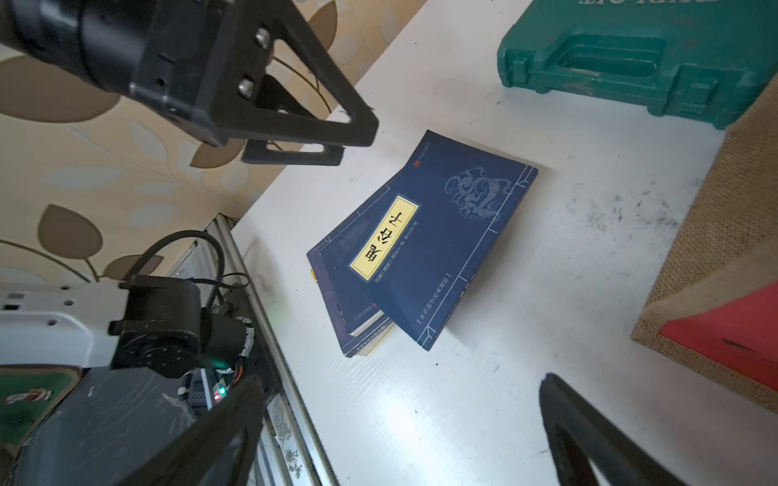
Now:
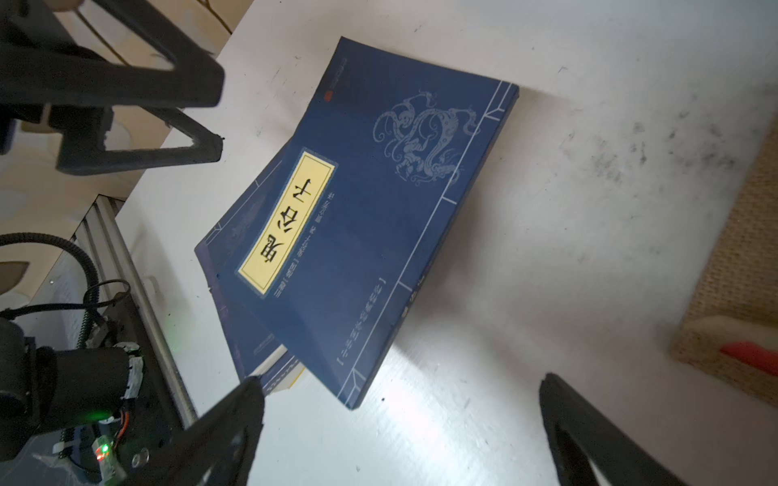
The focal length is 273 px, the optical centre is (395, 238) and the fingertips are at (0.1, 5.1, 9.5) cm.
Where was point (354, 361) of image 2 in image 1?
[428, 321]
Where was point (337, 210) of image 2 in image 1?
[419, 232]
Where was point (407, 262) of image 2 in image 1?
[464, 265]
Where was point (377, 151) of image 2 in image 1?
[447, 199]
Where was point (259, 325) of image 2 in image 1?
[364, 299]
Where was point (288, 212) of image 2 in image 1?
[385, 231]
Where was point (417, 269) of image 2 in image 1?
[470, 270]
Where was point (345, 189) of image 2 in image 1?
[425, 220]
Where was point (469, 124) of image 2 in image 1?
[506, 188]
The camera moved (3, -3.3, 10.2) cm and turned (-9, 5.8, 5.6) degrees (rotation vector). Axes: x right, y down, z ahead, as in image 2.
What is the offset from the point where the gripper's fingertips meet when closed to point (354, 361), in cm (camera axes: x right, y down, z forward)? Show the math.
Match in image 1: (428, 321)
Lens distortion: small
With the camera's turn undone = (428, 321) rotated by (9, -5.8, -5.6) degrees = (405, 273)
Parallax in y = 273 − 361 = -88 px
Pixels from centre = 273 − 238 = 35 px
Depth = (focal length × move down − pixels from centre × move ahead) ÷ parallax = (273 × (-3.3) − 35 × 10.2) ÷ (-88) = (-900.9 − 357) ÷ (-88) = -1257.9 ÷ (-88) = 14.3 cm
Right of the camera ≈ -2.2 cm
Down from the camera ≈ 6.0 cm
From the fingertips = (right, down, depth) − fingertips = (-2.2, 6.0, 14.3) − (0.1, 5.1, 9.5) = (-2.3, 0.9, 4.8) cm
Would the fingertips close on that exact spot? no
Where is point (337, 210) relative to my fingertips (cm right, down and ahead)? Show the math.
Match in image 1: (419, 232)
Lens distortion: small
With the camera's turn undone = (419, 232) rotated by (9, -5.8, -5.6) degrees = (389, 188)
Parallax in x = 389 − 337 = 52 px
Pixels from centre = 389 − 395 = -6 px
Depth = (focal length × move right − pixels from centre × move ahead) ÷ parallax = (273 × 3 − (-6) × 10.2) ÷ 52 = (819 − (-61.2)) ÷ 52 = 880.2 ÷ 52 = 16.9 cm
Right of the camera = (x − centre x) × depth ÷ focal length = (337 − 395) × 16.9 ÷ 273 = -3.6 cm
Down from the camera = (y − centre y) × depth ÷ focal length = (210 − 238) × 16.9 ÷ 273 = -1.7 cm
From the fingertips = (right, down, depth) − fingertips = (-3.6, -1.7, 16.9) − (0.1, 5.1, 9.5) = (-3.7, -6.8, 7.4) cm
Would the fingertips close on that exact spot? no
